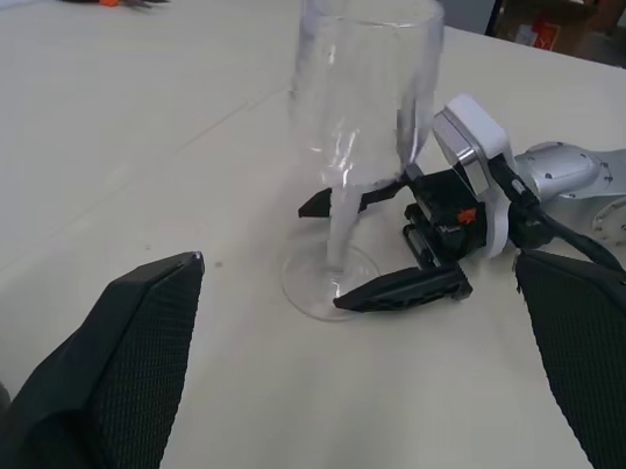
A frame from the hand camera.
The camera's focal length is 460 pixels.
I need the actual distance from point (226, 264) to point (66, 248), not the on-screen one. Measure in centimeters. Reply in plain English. It comes to 10.4 cm.
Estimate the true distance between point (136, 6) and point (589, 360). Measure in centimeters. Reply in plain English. approx 71.3 cm
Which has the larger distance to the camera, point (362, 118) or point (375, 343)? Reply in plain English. Point (375, 343) is the more distant one.
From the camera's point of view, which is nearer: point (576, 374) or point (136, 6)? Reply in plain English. Point (576, 374), it seems.
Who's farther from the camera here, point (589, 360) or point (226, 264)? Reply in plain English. That's point (226, 264).
